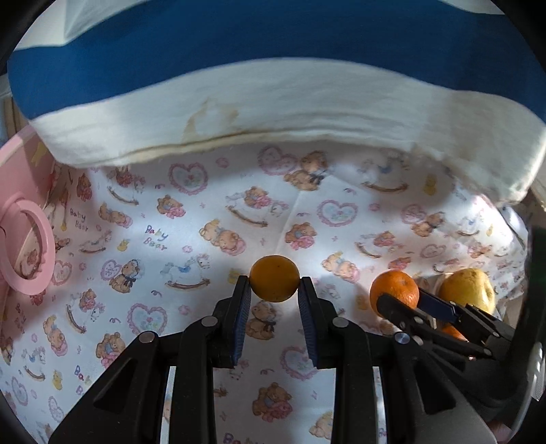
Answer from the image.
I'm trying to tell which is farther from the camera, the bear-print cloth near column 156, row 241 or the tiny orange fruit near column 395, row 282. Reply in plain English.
When the bear-print cloth near column 156, row 241 and the tiny orange fruit near column 395, row 282 are compared by camera distance, the farther is the bear-print cloth.
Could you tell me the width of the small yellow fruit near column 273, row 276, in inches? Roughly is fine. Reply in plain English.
The small yellow fruit near column 273, row 276 measures 1 inch across.
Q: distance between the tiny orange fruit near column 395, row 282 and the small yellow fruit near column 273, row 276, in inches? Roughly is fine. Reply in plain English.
Measured point to point, the tiny orange fruit near column 395, row 282 and the small yellow fruit near column 273, row 276 are 5 inches apart.
